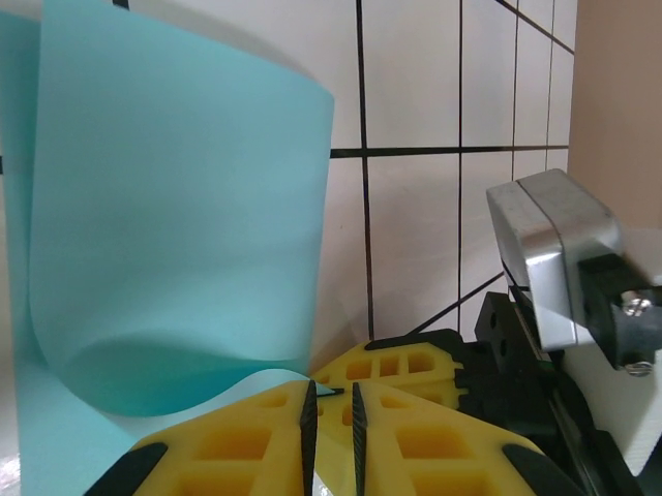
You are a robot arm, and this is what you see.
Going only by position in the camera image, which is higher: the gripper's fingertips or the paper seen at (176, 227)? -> the paper seen at (176, 227)
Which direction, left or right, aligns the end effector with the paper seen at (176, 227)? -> left
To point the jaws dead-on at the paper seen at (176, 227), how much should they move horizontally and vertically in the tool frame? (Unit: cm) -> 4.6cm left, 2.5cm up
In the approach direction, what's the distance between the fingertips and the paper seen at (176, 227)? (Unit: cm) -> 4.1cm
